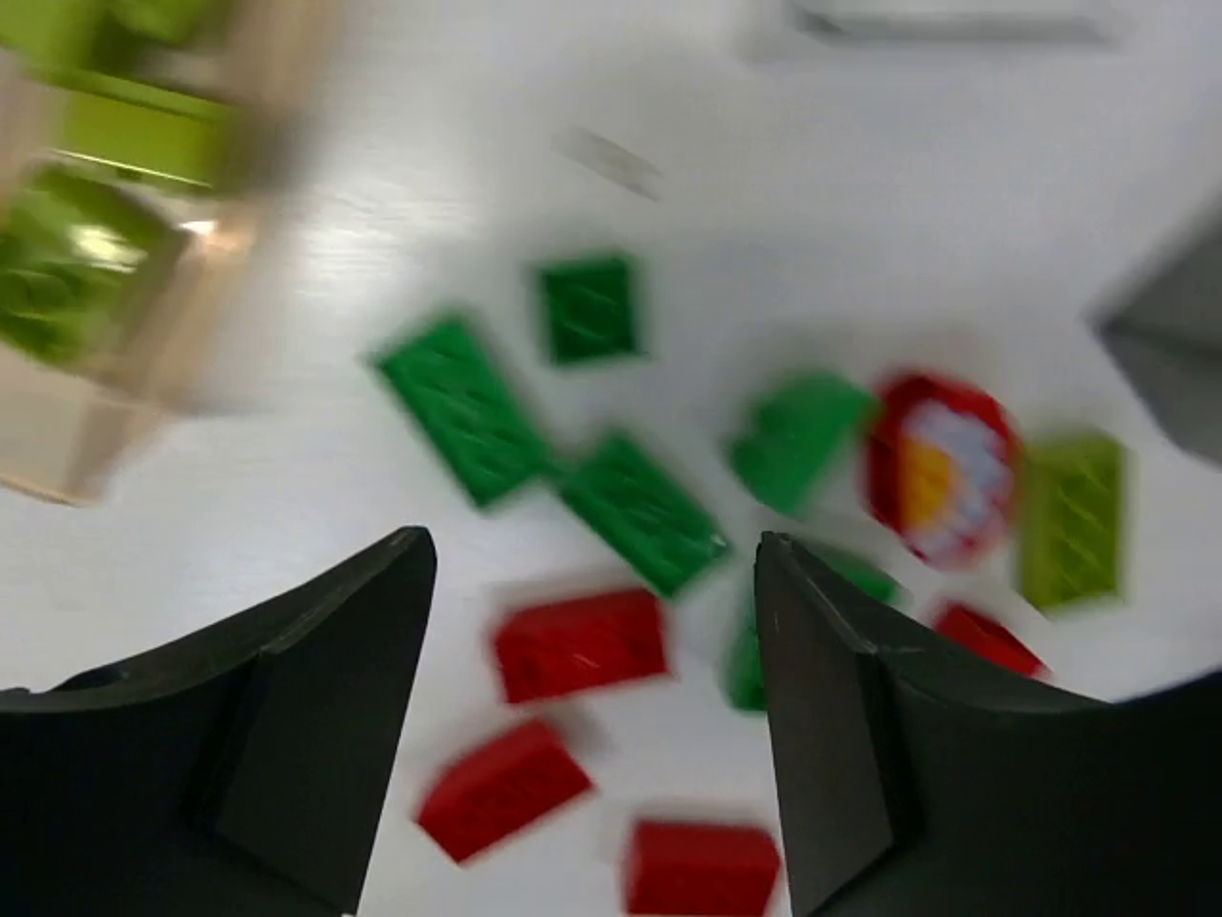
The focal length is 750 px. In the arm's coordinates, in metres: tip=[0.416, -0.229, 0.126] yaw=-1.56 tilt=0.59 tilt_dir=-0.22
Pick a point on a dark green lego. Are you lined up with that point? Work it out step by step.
Dark green lego: pixel (625, 497)
Going straight down, the gripper lands at: (547, 417)
Offset right in the image: about 0.026 m
Offset up in the image: about -0.027 m
Image right, in the arm's axes = (cos(yaw), sin(yaw)) = (cos(-1.56), sin(-1.56)) = (0.011, -1.000)
Image up, in the arm's axes = (-sin(yaw), cos(yaw)) = (1.000, 0.011)
Move = offset right * image right + offset up * image up = 0.026 * (0.011, -1.000) + (-0.027) * (1.000, 0.011) = (-0.027, -0.026) m
Target = tip + move = (0.416, -0.229) + (-0.027, -0.026) = (0.389, -0.255) m
Distance to move = sqrt((-0.027)^2 + (-0.026)^2) = 0.037 m
Lined up (within 0.02 m)? 0.037 >= 0.02, so no
